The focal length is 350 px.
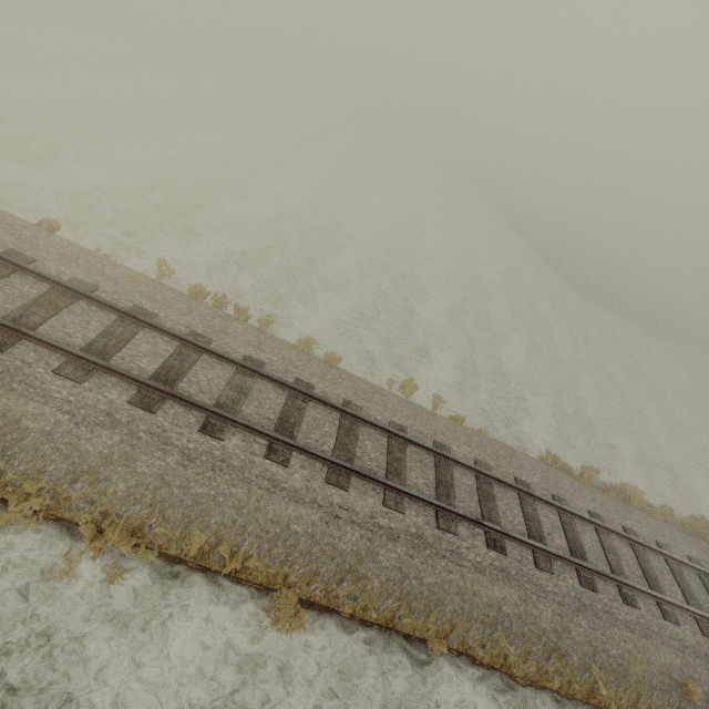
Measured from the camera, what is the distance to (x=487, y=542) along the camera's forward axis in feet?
27.7

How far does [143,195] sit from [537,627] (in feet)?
60.6

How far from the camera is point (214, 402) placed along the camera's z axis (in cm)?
777

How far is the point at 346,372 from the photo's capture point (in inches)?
422

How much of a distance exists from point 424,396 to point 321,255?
8.46 metres

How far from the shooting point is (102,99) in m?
18.4

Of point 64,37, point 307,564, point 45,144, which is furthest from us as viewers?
point 64,37

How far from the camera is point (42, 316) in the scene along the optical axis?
7281mm

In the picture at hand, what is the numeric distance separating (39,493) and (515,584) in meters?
9.67

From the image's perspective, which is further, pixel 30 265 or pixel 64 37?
pixel 64 37

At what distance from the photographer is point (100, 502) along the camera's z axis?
597 cm

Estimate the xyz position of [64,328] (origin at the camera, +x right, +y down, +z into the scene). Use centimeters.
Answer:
(-603, -54, 738)

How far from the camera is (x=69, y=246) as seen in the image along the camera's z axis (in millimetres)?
9156

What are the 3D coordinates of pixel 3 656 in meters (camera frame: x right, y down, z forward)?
(-4.79, 4.12, 4.84)

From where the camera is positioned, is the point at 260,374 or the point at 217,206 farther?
the point at 217,206

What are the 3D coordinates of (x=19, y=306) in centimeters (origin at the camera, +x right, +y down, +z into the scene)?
(-687, -99, 727)

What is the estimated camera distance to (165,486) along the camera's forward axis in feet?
20.8

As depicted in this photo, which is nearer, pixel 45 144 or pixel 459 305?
pixel 45 144

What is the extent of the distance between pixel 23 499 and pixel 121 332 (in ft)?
11.6

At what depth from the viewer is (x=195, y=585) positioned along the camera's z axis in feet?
20.3

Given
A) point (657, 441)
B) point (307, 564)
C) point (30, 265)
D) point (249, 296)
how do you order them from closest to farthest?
point (307, 564) < point (30, 265) < point (249, 296) < point (657, 441)
